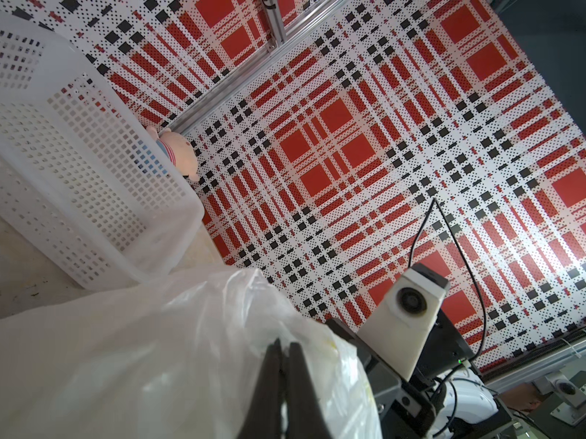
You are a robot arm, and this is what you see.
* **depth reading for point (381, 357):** 8.7 in.
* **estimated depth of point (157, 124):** 28.6 in.
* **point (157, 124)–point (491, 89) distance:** 36.3 in.
